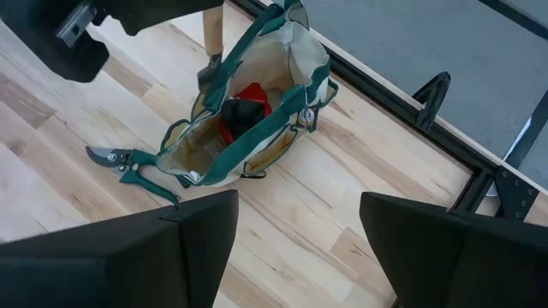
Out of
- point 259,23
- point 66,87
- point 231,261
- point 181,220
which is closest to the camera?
point 181,220

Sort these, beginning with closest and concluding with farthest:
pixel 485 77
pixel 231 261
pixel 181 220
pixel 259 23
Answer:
pixel 181 220 → pixel 259 23 → pixel 231 261 → pixel 485 77

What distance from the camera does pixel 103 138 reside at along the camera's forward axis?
1.338 ft

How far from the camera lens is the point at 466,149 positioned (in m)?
0.408

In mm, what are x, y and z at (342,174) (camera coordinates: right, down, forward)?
(99, 27, 407)

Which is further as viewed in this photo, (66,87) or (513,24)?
(513,24)

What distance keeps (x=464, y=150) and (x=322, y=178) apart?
213 millimetres

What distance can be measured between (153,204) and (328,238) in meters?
0.245

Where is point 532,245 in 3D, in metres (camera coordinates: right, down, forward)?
(0.044, 0.015, 0.047)

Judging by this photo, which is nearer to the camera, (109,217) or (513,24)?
(109,217)

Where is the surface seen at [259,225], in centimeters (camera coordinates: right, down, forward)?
(-2.0, 9.6, 38.5)

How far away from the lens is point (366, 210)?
0.344 feet

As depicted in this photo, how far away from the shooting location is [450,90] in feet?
4.535

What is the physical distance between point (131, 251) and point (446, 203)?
0.452m

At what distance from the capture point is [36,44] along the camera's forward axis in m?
0.157

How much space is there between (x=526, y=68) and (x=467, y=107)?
1.340ft

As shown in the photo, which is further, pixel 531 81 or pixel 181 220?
pixel 531 81

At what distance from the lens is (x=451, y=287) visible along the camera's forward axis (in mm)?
65

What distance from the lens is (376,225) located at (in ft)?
0.322

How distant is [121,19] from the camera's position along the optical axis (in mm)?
193

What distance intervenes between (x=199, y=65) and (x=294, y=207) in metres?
0.264

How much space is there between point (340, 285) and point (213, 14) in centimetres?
34.8

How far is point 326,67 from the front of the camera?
0.922 feet
